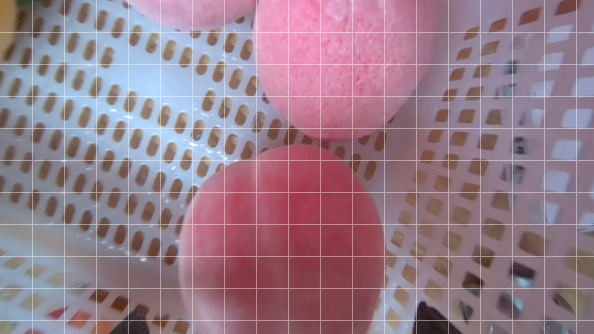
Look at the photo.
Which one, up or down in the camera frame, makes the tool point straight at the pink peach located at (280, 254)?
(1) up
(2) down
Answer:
(1)
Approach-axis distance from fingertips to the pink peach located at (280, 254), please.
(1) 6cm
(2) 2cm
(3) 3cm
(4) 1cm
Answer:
(4)
